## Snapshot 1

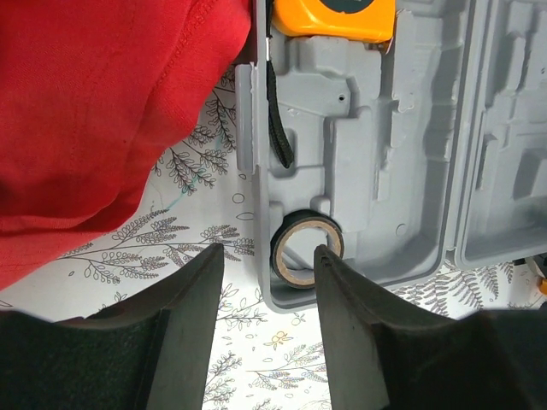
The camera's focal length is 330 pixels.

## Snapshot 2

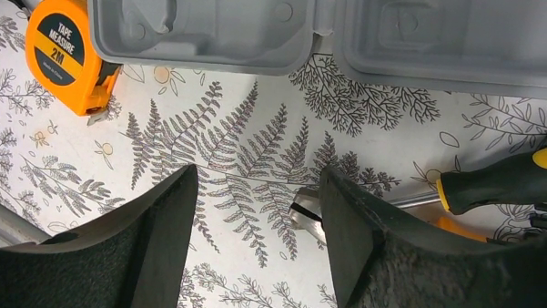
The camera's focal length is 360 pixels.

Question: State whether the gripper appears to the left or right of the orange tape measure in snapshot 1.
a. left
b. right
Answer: a. left

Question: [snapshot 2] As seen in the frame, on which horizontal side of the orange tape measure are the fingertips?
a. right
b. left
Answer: a. right

